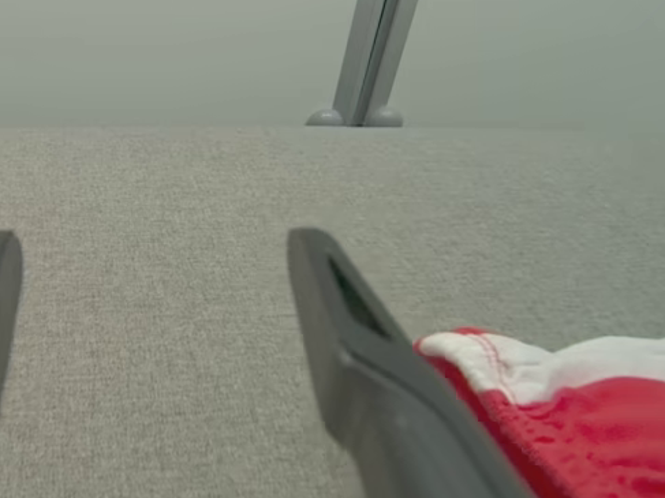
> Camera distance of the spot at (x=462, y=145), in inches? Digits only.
17.3
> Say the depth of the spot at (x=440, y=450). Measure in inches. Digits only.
2.9
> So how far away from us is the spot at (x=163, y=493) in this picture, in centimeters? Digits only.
19.1
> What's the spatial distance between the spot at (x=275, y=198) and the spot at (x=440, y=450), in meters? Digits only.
0.266
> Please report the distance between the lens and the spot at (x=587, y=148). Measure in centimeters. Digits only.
45.7
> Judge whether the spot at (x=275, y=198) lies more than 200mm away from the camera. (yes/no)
yes
